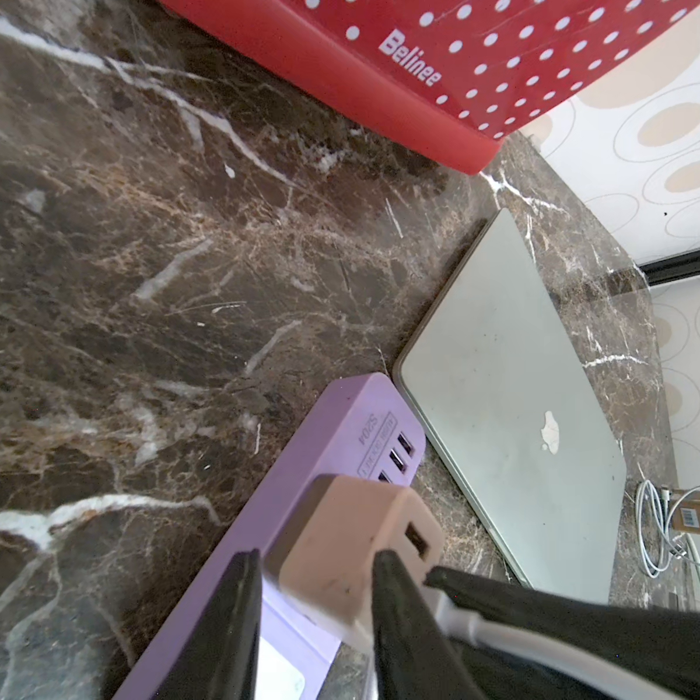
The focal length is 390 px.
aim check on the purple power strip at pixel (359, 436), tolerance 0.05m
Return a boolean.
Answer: true
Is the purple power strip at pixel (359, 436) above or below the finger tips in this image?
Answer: above
